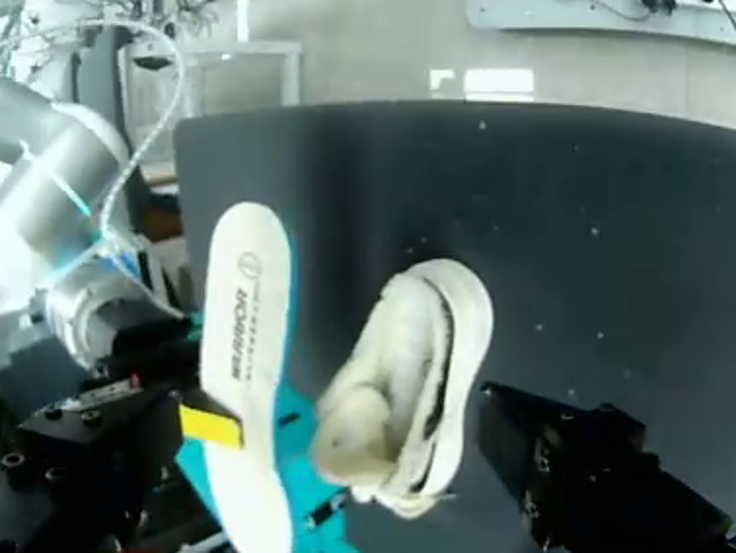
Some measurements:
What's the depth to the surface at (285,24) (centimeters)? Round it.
Approximately 139 centimeters.
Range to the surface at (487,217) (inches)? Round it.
I'd say 11 inches.
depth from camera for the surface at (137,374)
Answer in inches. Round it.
10 inches or so.
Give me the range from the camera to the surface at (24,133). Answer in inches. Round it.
Looks like 11 inches.
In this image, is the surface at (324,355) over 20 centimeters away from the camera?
yes
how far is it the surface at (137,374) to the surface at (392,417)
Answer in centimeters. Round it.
~19 centimeters
